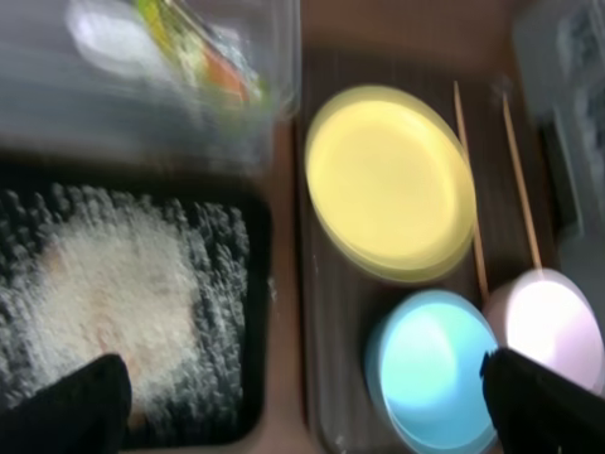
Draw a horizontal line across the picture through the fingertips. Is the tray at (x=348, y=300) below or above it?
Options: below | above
above
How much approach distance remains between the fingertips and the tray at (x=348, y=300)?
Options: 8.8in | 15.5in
8.8in
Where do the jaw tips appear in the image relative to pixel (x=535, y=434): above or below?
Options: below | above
above
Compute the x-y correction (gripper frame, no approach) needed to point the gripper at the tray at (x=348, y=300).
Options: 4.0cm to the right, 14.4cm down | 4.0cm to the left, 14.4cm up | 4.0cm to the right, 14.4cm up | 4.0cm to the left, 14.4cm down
4.0cm to the right, 14.4cm down
